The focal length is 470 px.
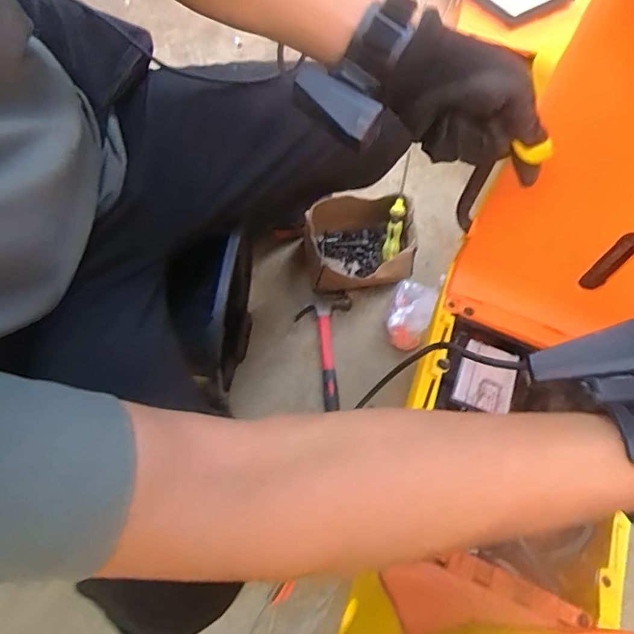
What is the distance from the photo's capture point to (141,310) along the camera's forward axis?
44.6 centimetres

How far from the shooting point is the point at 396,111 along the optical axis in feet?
1.207

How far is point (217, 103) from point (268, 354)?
0.465m

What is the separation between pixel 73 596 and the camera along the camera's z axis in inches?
27.58

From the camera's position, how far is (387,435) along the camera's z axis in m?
0.234

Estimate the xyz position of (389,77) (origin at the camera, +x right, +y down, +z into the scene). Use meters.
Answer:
(0.052, -0.172, 0.336)

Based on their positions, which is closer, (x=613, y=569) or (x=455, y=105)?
(x=455, y=105)

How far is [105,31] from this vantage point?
0.448 meters

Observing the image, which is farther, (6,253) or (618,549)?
(618,549)

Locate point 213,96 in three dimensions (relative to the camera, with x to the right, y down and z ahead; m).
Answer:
(-0.107, -0.227, 0.481)

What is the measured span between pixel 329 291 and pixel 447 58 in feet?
1.880

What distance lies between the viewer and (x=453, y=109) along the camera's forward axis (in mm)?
354

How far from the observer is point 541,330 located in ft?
1.994

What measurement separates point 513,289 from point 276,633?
1.881ft

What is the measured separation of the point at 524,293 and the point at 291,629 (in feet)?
1.857

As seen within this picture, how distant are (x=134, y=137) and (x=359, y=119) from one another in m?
0.265

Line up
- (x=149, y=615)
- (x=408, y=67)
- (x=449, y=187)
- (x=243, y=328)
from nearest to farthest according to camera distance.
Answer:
(x=149, y=615), (x=408, y=67), (x=243, y=328), (x=449, y=187)

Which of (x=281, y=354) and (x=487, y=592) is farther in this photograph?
(x=281, y=354)

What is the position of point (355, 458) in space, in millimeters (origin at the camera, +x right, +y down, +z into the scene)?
(18, 68, 226)

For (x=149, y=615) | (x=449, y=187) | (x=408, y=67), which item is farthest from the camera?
(x=449, y=187)

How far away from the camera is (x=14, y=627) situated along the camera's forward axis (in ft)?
2.118

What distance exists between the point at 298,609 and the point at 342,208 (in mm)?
677

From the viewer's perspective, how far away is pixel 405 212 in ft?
2.859
